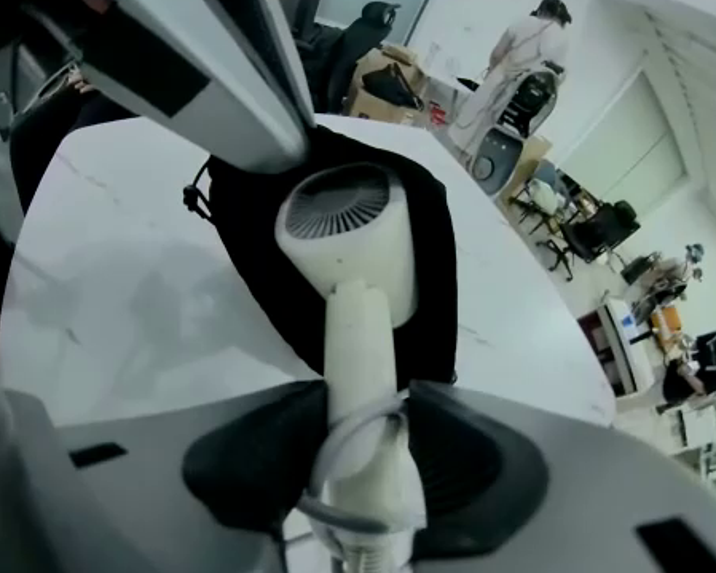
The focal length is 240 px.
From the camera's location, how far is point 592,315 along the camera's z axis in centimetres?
117.1

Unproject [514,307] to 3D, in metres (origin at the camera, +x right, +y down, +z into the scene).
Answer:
(0.214, 0.032, 0.295)

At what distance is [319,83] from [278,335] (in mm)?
1527

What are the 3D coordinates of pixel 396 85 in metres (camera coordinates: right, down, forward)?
(0.249, -1.360, 1.295)

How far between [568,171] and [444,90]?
8.316 feet

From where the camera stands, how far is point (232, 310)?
18.7cm

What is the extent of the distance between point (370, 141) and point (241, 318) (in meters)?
0.366

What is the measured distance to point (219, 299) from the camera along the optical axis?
18.7 cm

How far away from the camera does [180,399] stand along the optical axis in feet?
0.476

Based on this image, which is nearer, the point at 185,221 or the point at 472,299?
the point at 185,221

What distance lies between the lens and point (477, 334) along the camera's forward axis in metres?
0.253

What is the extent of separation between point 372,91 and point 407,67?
0.441m

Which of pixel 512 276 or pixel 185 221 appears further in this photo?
pixel 512 276

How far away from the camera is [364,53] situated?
95.6cm

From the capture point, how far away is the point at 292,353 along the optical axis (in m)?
0.188

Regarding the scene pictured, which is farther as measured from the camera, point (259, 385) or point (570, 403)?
point (570, 403)

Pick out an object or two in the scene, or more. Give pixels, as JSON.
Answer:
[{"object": "white hair dryer", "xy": [351, 233]}]

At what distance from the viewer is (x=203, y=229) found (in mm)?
210
